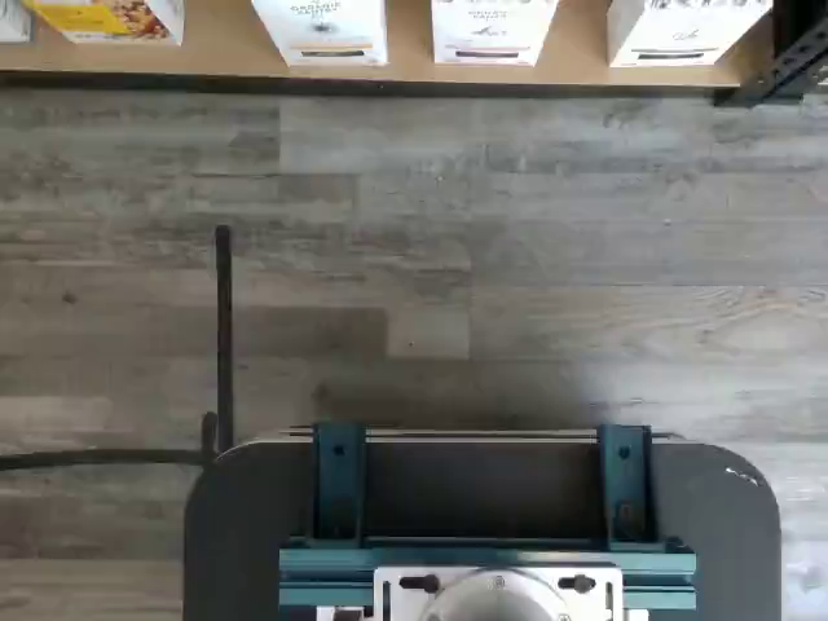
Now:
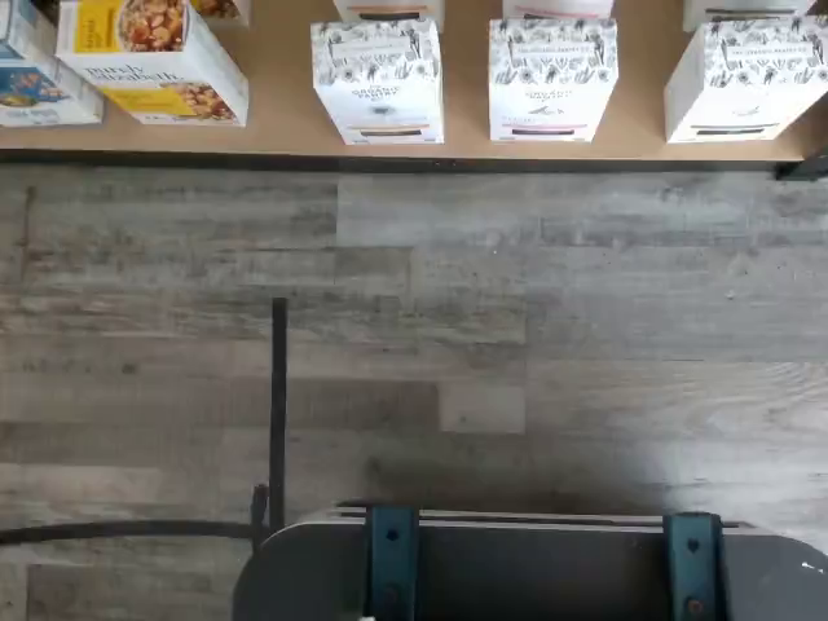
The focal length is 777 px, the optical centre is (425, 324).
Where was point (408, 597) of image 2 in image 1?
[355, 509]
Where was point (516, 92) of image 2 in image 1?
[460, 11]
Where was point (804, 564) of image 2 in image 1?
[727, 470]
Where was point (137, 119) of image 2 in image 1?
[68, 38]
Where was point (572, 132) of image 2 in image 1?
[516, 55]
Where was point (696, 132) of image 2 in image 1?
[637, 56]
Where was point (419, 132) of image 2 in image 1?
[362, 53]
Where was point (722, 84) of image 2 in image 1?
[662, 6]
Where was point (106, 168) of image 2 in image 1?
[37, 91]
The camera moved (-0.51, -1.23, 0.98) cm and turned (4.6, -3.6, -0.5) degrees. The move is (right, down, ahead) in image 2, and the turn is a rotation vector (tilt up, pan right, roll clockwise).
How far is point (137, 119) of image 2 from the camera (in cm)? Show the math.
Same point in image 1: (68, 38)
Lens distortion: small
With the camera's turn undone = (68, 38) rotated by (-4.6, 3.6, 0.5) degrees = (136, 111)
Parallax in y = 111 − 119 = -8 px, too small to triangulate
Depth ≈ 94.2 cm
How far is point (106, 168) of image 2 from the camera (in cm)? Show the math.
Same point in image 1: (37, 91)
Lens distortion: small
With the camera's turn undone = (37, 91) rotated by (-4.6, 3.6, 0.5) degrees = (105, 160)
Parallax in y = 160 − 168 = -8 px, too small to triangulate
Depth ≈ 104.5 cm
